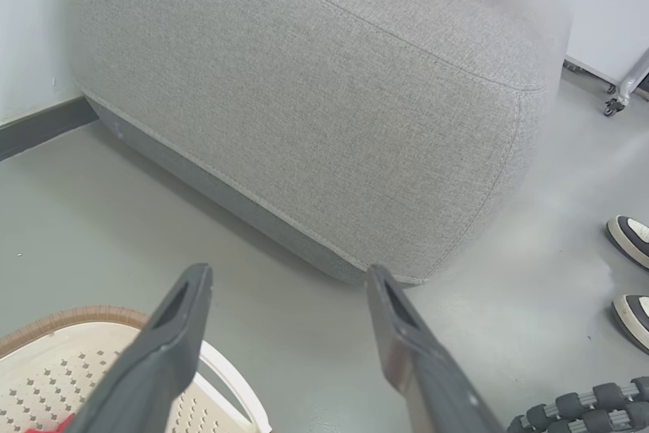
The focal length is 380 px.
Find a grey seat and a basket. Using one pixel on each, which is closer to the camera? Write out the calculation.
Grey seat: pixel (332, 118), depth ≈ 33.7 cm
Basket: pixel (37, 372), depth ≈ 26.7 cm
Compare the depths: 26.7 < 33.7
Closer: basket
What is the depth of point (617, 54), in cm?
136.6
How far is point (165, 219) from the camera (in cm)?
52.7
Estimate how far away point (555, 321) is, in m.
0.60
